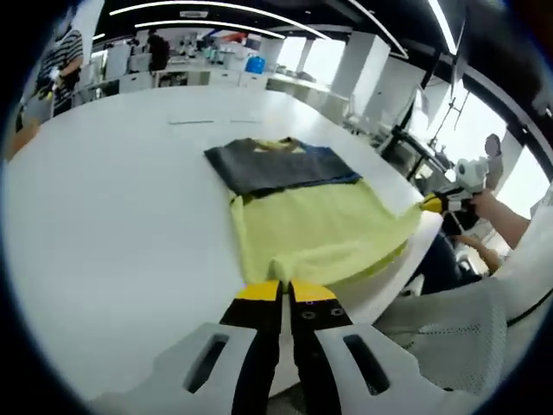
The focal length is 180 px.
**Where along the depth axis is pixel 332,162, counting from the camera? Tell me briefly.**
Estimated at 0.438 m.

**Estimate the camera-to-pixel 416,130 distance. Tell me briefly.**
0.651 m, roughly.

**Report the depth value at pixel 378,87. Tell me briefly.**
Somewhere near 3.464 m.

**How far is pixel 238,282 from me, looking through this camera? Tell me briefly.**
The depth is 0.180 m.

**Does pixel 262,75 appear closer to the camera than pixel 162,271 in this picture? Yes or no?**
No

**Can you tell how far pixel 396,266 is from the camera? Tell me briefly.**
I'd estimate 0.255 m.

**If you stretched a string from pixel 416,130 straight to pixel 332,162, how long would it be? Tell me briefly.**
The distance is about 0.601 m.

